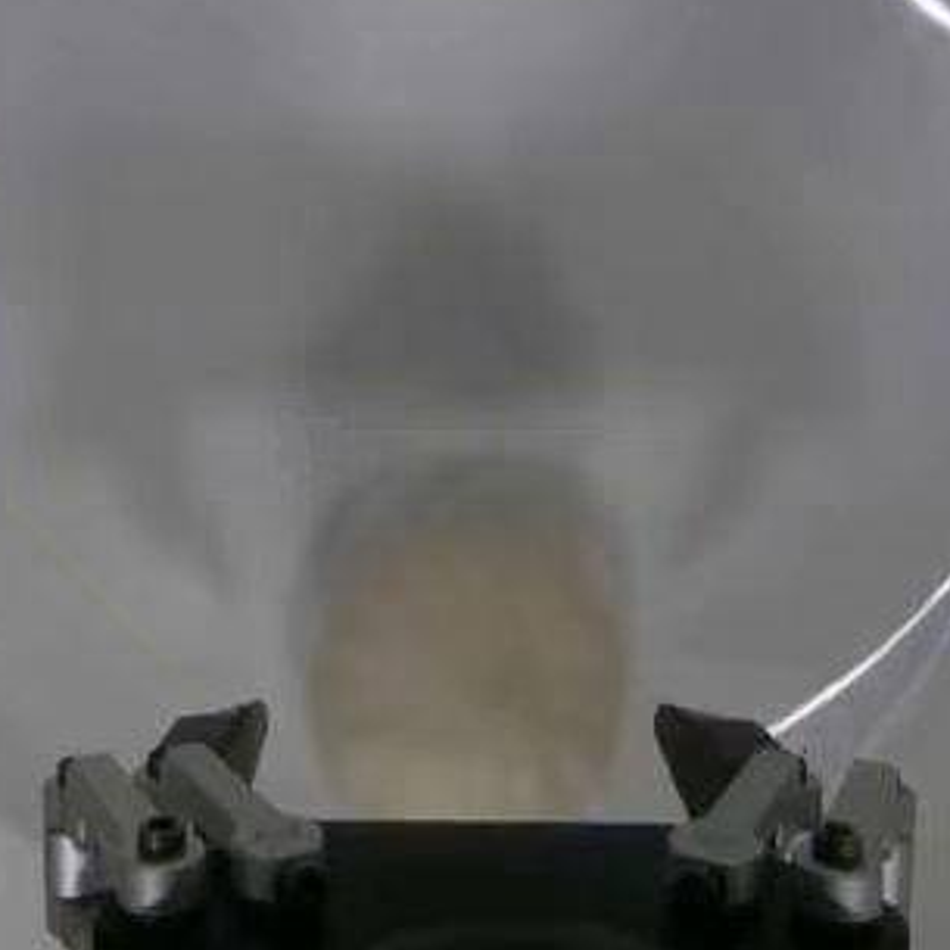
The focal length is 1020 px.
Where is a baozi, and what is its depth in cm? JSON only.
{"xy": [462, 668], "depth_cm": 26.9}
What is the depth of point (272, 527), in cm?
26.3
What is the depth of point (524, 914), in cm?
14.1
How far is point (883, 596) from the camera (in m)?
0.283
